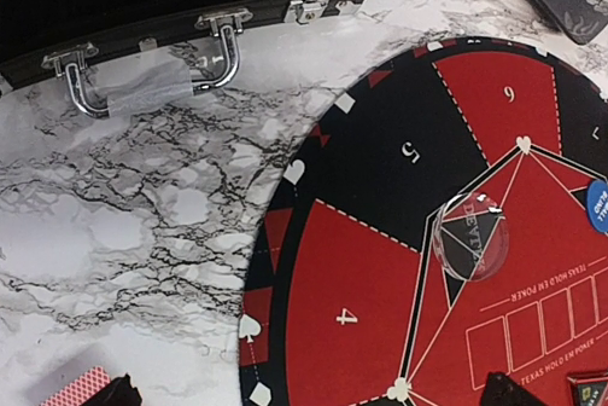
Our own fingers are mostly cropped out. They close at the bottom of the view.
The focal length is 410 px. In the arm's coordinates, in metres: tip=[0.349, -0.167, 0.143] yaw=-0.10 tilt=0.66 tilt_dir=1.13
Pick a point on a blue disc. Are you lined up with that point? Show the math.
Blue disc: pixel (602, 202)
Spot straight below the gripper: (249, 329)
Error right in the picture ≈ 0.313 m
Error up in the picture ≈ 0.079 m
Picture right, in the arm's axes = (cos(yaw), sin(yaw)) = (cos(-0.10), sin(-0.10)) = (0.995, -0.100)
Picture up, in the arm's axes = (-sin(yaw), cos(yaw)) = (0.100, 0.995)
Move = error right × picture right + error up × picture up = 0.313 × (0.995, -0.100) + 0.079 × (0.100, 0.995) = (0.319, 0.047) m
Goal = tip + move = (0.349, -0.167) + (0.319, 0.047) = (0.668, -0.120) m
Distance to move = √(0.319² + 0.047²) = 0.322 m
Lined up (within 0.02 m)? 0.322 ≥ 0.02, so no
